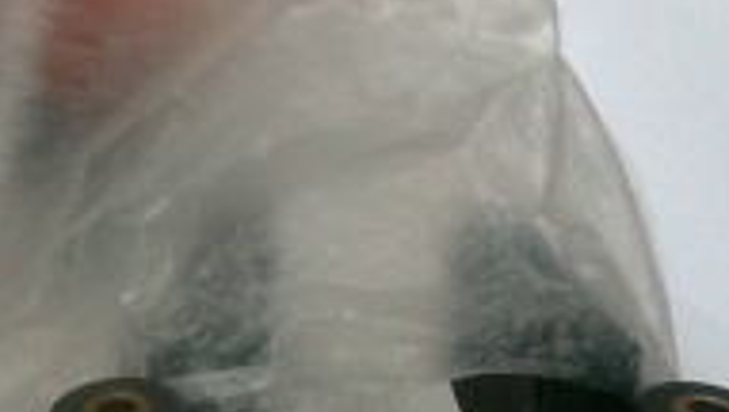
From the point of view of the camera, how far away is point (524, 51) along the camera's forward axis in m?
0.219

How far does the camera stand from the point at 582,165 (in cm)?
20.9

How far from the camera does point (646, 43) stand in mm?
236

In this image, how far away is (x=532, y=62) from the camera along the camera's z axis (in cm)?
21.8

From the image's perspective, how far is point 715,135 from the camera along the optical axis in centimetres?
22.0

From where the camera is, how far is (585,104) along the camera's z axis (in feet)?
0.727

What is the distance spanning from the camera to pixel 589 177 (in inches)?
8.14
